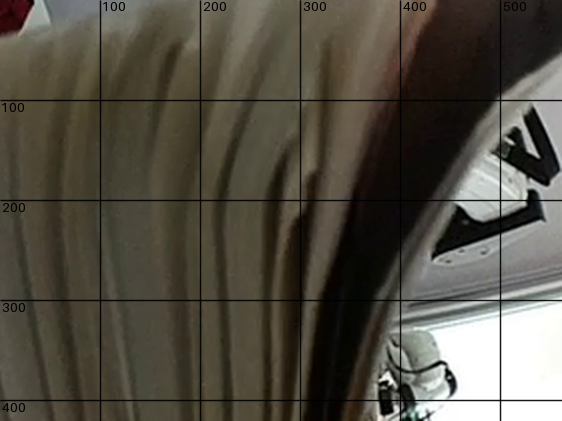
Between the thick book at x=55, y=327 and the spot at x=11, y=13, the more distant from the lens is the spot at x=11, y=13.
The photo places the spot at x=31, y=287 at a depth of 6.4 centimeters.
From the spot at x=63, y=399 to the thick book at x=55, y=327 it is 0.8 centimeters.
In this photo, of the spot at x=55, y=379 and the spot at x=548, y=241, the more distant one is the spot at x=548, y=241.
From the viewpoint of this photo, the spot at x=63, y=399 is 6.6 centimeters away.
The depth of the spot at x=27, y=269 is 6.4 centimeters.
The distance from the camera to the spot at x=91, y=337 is 6.5 centimeters.
